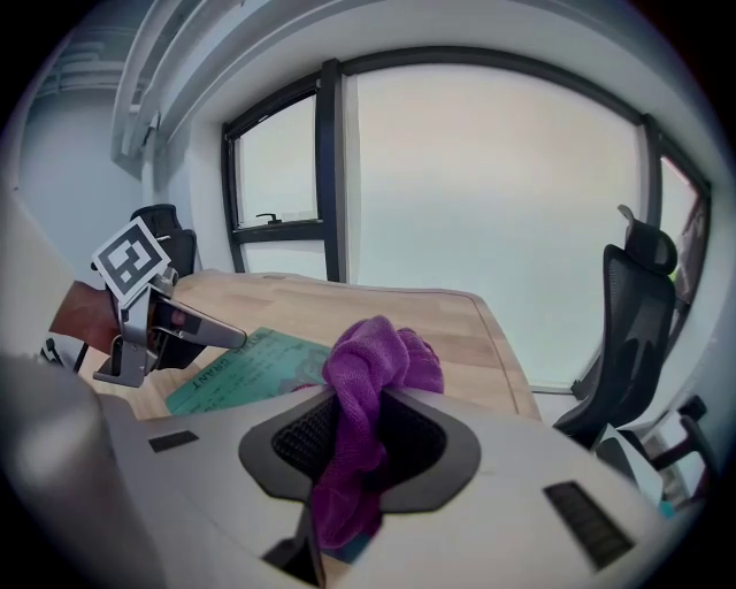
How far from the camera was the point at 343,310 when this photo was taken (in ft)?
1.210

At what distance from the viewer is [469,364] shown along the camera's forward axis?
0.215 metres

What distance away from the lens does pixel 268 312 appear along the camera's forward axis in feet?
1.177

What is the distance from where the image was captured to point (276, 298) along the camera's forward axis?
0.428 metres

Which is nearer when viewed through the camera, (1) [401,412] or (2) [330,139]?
(1) [401,412]

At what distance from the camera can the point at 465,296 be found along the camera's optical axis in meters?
0.414

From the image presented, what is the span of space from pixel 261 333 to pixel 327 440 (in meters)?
0.209

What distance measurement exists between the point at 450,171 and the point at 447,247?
1.052 feet

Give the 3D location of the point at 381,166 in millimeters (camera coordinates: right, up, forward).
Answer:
(63, 593, 661)

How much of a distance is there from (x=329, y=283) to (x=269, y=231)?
74.9 centimetres

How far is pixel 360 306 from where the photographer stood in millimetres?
379

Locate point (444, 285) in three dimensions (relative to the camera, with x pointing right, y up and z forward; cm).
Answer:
(36.6, 6.3, 77.8)

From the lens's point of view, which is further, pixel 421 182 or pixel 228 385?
pixel 421 182

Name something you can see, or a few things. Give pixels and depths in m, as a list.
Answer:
- purple cloth [368, 369]: 0.097 m

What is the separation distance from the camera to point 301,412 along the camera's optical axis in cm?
6.4

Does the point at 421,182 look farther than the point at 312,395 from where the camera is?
Yes

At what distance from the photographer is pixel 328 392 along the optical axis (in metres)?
0.086

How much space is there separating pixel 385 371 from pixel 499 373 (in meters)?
0.203
